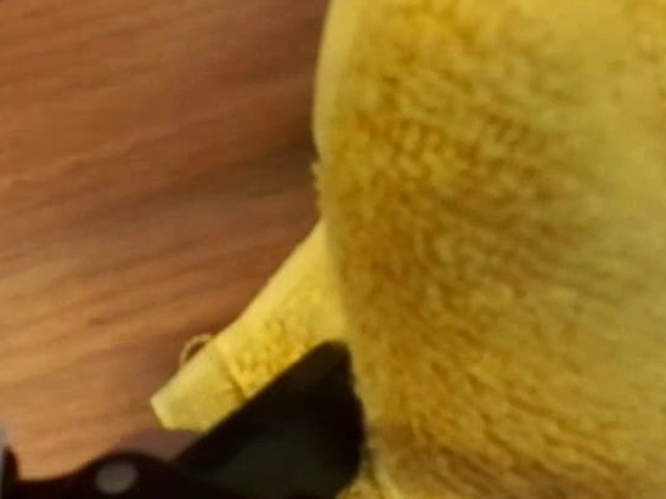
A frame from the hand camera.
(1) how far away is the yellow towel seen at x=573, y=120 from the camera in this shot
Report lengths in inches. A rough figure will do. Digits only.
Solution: 5
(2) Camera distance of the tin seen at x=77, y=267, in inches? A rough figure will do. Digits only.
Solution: Not found.
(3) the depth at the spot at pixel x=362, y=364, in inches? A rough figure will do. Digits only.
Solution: 5
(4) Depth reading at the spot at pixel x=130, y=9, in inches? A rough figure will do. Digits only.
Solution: 6
